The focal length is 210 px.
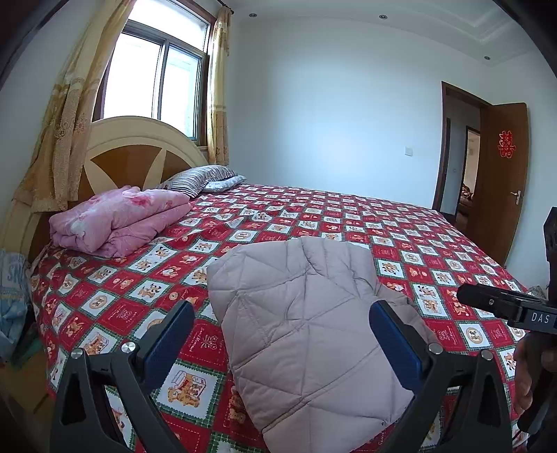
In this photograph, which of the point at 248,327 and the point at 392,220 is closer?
the point at 248,327

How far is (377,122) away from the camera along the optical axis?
1.95m

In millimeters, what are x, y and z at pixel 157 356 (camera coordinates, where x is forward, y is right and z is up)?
(64, -48, -45)

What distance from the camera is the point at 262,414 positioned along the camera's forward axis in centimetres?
16.4

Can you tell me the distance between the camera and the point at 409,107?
1.77m

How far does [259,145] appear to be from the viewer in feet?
7.56

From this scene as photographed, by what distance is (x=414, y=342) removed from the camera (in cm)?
6.5

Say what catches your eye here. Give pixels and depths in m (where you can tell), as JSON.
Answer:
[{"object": "pale grey-pink quilted jacket", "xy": [313, 335], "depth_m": 0.213}, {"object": "folded pink quilt", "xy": [118, 216], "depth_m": 0.518}, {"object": "open brown door", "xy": [501, 174]}, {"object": "red patterned bedspread", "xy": [418, 244], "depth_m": 0.695}, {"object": "headboard", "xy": [132, 153], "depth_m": 0.973}]

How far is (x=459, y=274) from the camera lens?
501 mm

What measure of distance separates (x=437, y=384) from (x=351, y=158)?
2.44 m

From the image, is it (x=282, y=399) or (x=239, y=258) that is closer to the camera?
(x=282, y=399)

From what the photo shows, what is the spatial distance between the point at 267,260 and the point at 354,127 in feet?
7.54

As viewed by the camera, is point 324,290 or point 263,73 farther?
point 263,73

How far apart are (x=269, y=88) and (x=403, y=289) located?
246.9 centimetres

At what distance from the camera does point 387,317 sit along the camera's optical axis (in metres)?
0.09

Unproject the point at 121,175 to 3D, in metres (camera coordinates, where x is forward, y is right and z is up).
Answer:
(0.934, -0.907, 0.366)

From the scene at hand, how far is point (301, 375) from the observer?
17.9 centimetres

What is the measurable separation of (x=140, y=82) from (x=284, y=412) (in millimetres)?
1793
